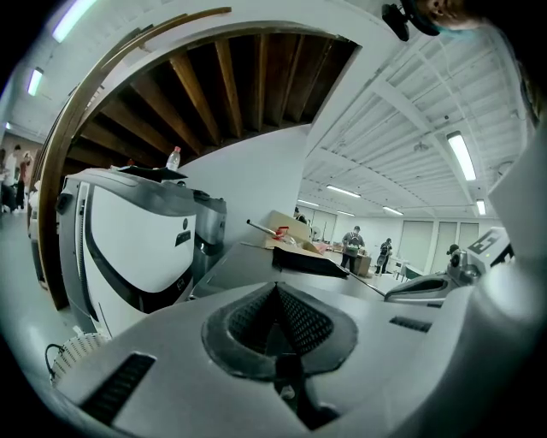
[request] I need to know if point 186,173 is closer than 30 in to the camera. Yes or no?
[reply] No
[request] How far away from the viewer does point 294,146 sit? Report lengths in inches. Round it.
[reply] 65
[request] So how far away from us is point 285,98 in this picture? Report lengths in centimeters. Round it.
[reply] 104
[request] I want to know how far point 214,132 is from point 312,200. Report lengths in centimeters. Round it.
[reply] 391
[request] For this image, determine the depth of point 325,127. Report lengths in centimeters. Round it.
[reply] 149
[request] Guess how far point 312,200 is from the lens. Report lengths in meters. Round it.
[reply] 4.52
